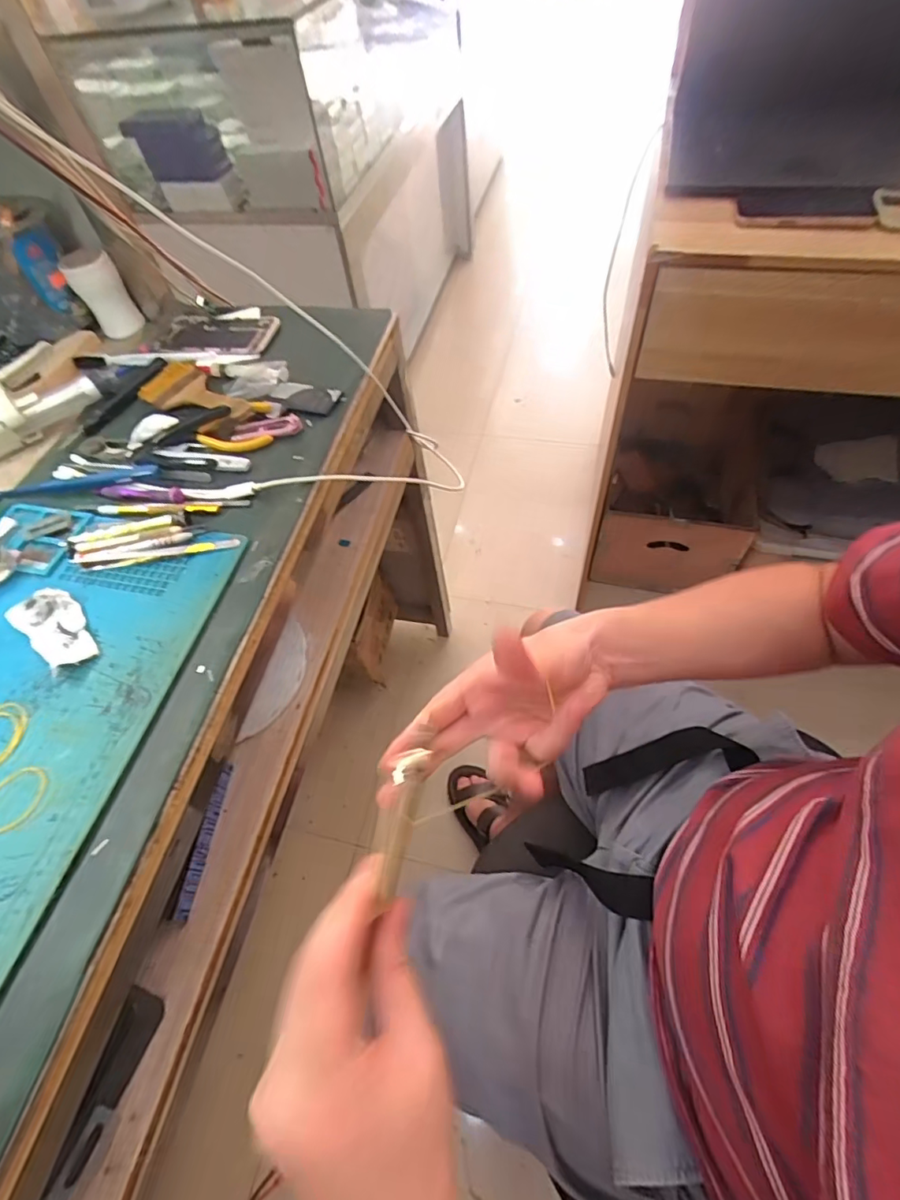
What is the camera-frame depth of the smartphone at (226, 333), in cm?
62.0
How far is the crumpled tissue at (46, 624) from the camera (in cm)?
40.2
